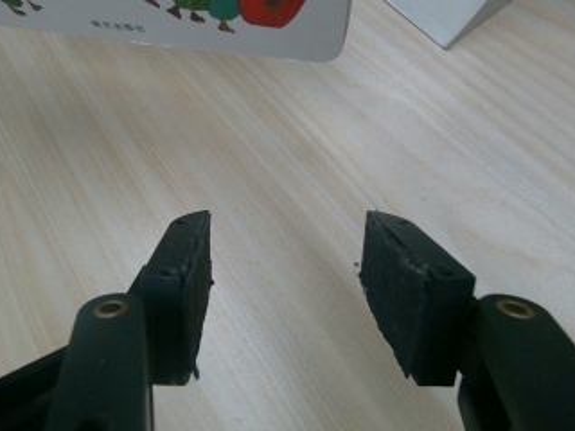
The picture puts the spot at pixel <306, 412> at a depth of 16.8 cm.
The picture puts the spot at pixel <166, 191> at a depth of 20.3 cm.
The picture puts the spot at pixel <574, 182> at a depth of 18.0 cm.
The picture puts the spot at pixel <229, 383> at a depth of 17.4 cm.
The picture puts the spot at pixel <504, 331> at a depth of 6.5 cm.
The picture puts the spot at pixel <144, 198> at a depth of 20.4 cm.
